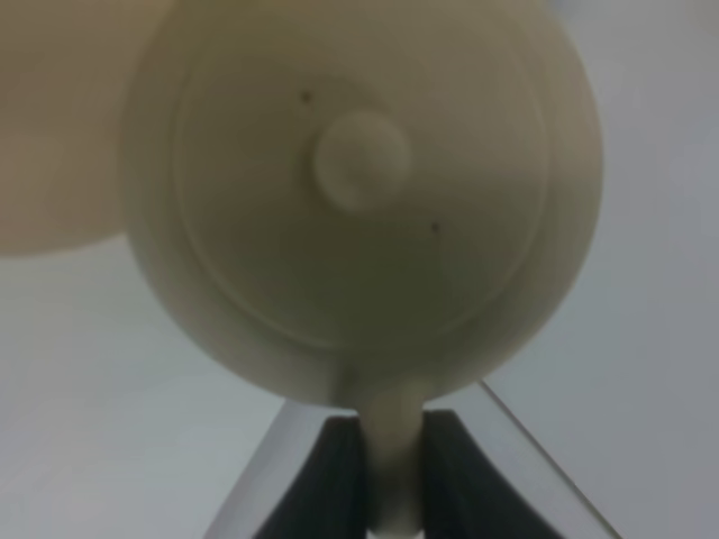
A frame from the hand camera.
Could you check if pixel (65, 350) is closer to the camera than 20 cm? nope
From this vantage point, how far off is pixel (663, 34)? 28.2 cm
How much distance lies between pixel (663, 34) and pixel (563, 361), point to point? 15.3 cm
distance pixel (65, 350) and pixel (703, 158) 27.1 cm
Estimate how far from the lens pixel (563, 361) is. 33.4 cm
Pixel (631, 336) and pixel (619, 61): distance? 12.1 cm
